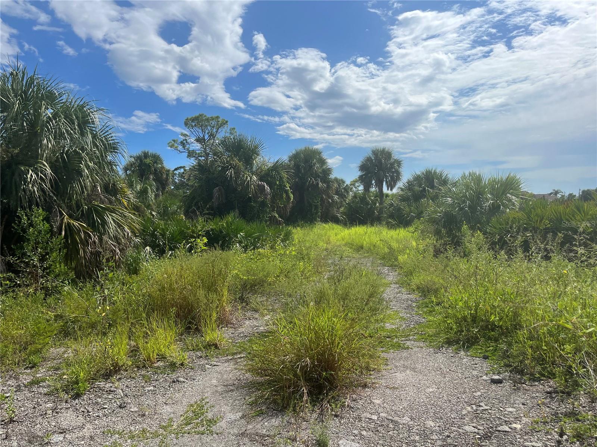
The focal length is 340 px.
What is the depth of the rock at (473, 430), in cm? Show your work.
Edges: (462, 427), (483, 432)
Actual size ≈ 14.2 cm
Size in pixels = sqrt((483 - 462)^2 + (432 - 427)^2) = 22 px
Distance = focal length * actual size / size in pixels = 340 * 14.2 / 22 = 219.5 cm
